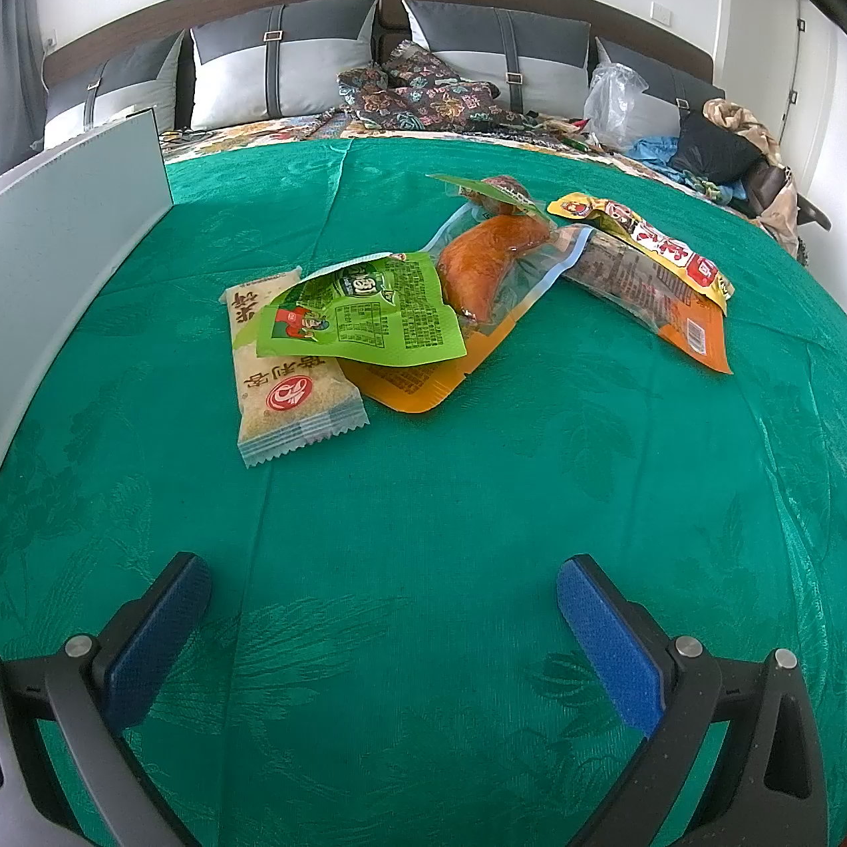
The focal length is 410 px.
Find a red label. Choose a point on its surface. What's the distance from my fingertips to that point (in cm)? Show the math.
Where the fingertips would meet: pixel (379, 544), depth ≈ 13.1 cm
Red label: pixel (293, 388), depth ≈ 13.2 cm
Forward = object depth - fingertip depth = 13.2 - 13.1 = 0.1 cm
Right of the fingertips ≈ -2.8 cm
Down from the fingertips ≈ -5.1 cm
Distance = sqrt(forward^2 + right^2 + down^2) = sqrt(0.1^2 + (-2.8)^2 + (-5.1)^2) = 5.8 cm
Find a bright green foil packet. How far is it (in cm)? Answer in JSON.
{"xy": [381, 311], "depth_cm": 14.8}
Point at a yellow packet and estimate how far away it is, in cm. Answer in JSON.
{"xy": [614, 217], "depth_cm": 23.5}
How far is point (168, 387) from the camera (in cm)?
15.3
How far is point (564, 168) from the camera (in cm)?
36.2
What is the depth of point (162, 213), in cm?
27.0
